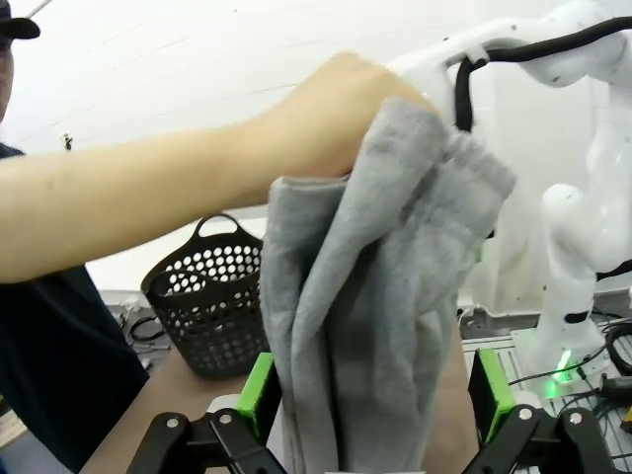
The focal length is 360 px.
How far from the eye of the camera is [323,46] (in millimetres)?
1528

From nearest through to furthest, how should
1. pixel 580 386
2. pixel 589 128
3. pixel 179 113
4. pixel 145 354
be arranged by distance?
1. pixel 580 386
2. pixel 589 128
3. pixel 179 113
4. pixel 145 354

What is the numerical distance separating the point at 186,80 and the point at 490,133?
156.8 centimetres

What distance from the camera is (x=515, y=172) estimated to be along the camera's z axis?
1.537 meters

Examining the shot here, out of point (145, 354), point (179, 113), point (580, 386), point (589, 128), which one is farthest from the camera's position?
point (145, 354)

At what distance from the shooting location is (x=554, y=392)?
22.60 inches

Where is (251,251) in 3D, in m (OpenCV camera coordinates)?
(-0.130, 0.019, 0.716)

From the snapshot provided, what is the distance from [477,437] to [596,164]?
0.483 m

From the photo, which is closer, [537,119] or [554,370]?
[554,370]

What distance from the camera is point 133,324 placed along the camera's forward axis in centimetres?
237.3

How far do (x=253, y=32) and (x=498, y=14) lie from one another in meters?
1.214

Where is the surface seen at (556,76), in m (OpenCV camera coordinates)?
(0.323, -0.221, 0.364)

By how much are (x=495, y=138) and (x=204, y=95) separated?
57.94 inches

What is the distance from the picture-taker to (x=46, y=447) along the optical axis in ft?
1.383

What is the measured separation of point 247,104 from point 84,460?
1.635m

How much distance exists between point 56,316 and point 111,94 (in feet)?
6.026

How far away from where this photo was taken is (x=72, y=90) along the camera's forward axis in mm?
1808

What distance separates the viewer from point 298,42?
153.7 centimetres

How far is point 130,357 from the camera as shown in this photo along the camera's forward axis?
65.1 centimetres

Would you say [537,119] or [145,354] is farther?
[145,354]

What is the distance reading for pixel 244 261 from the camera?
0.726 meters

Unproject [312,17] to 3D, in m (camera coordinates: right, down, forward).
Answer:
(-0.014, -1.077, 1.480)

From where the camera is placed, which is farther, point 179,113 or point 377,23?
point 179,113
